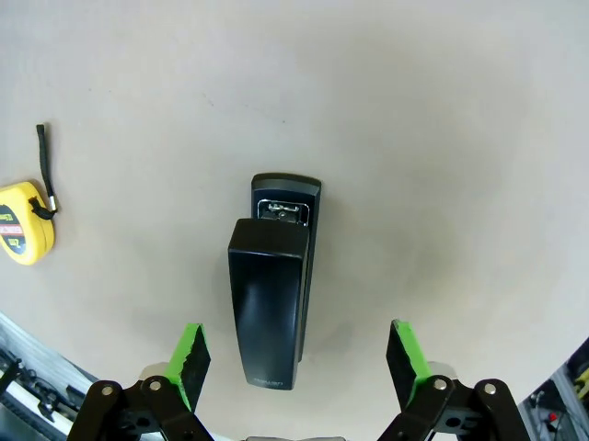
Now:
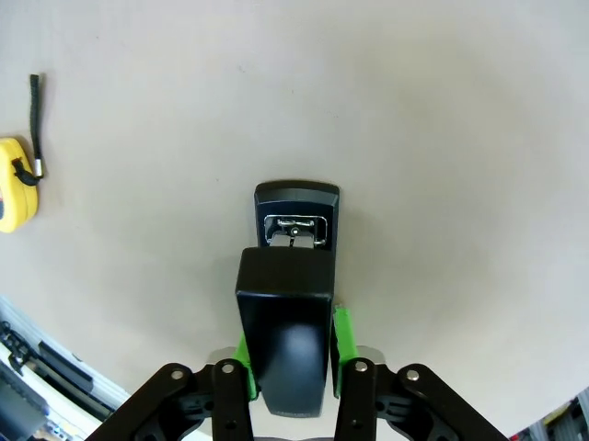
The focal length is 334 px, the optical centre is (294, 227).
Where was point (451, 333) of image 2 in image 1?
[432, 296]
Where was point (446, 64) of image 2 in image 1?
[367, 60]
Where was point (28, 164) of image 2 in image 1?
[43, 202]
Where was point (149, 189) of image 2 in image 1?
[149, 207]
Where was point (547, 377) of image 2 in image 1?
[545, 331]
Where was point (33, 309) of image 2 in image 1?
[58, 341]
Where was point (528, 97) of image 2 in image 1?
[446, 70]
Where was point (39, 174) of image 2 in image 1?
[53, 208]
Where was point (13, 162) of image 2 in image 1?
[29, 200]
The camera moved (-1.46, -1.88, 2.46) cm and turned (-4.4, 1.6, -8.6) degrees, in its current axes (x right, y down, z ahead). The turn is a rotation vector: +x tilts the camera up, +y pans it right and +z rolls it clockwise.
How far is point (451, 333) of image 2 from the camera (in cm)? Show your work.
Same point in image 1: (432, 296)
Lens distortion: too large to triangulate
Depth by eye ≈ 15.6 cm
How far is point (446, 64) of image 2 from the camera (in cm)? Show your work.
Same point in image 1: (367, 60)
Lens distortion: too large to triangulate
Depth by eye ≈ 9.8 cm
